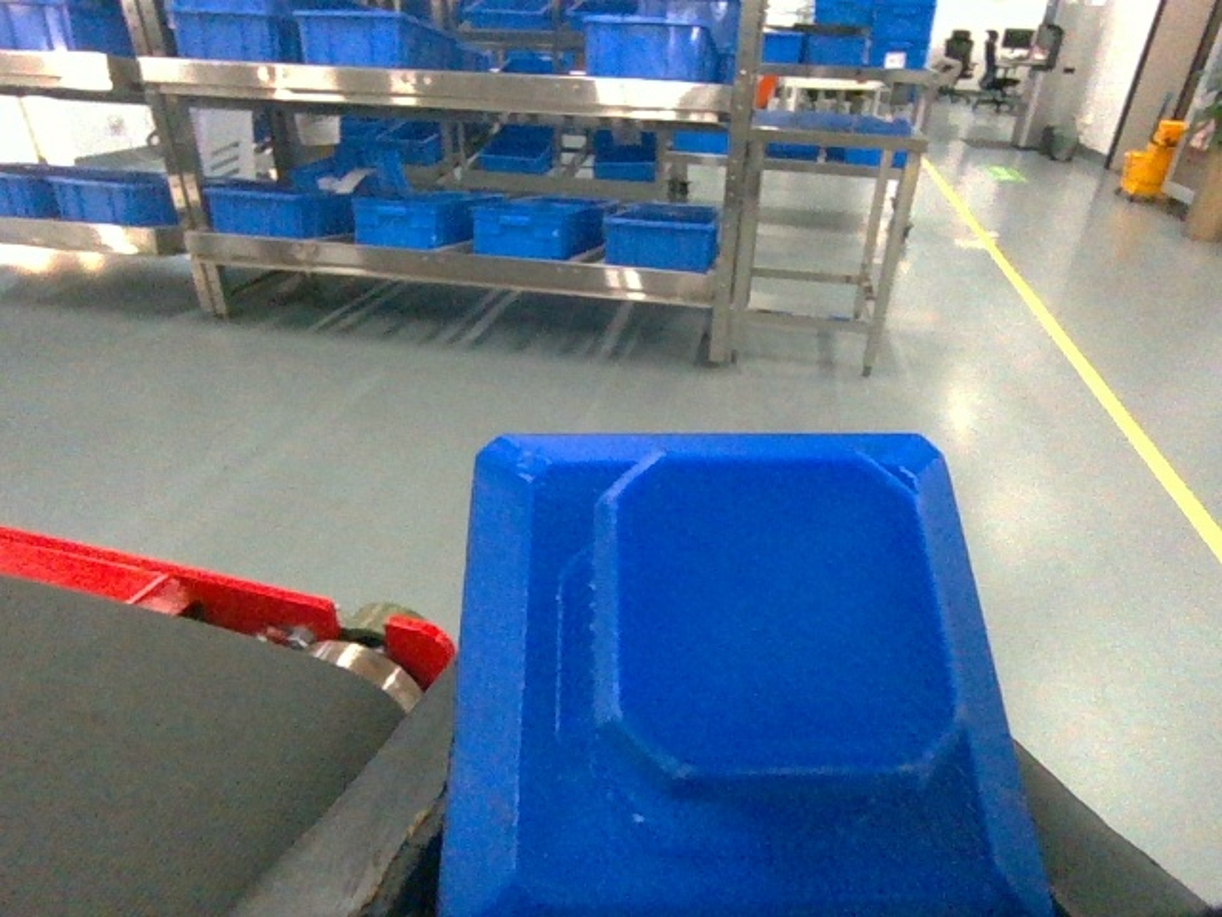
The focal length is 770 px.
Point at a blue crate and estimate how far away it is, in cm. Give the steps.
Pixel: (625, 46)
Endpoints: (587, 44), (715, 52)
Apparent size = √((715 − 587)² + (52 − 44)²) = 128 px
Real size ≈ 38.5 cm
Distance = focal length × real size ÷ apparent size = 770 × 38.5 ÷ 128 = 231.6 cm
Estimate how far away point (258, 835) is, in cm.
32.2
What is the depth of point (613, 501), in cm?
6.4
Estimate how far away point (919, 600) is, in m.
0.06
